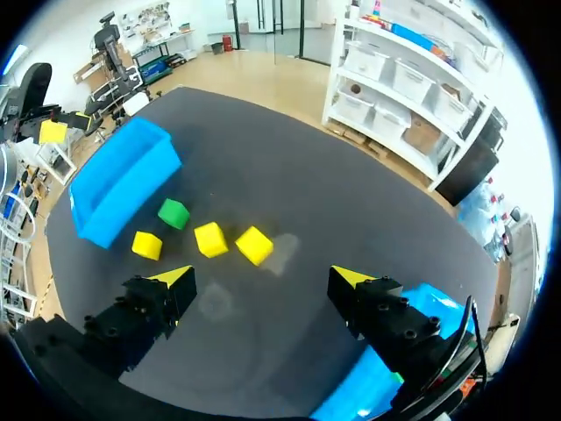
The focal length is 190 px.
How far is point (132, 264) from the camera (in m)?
0.220
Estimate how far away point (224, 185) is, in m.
0.283
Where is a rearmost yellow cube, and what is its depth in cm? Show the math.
Position in the image: (255, 245)
Edges: (243, 233), (266, 257)
Span in the image = sqrt((266 - 243)^2 + (257 - 233)^2) = 33 px
Real span: about 3.8 cm
Distance = focal length * real span / span in the image = 190 * 3.8 / 33 = 21.9 cm
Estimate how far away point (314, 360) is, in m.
0.157
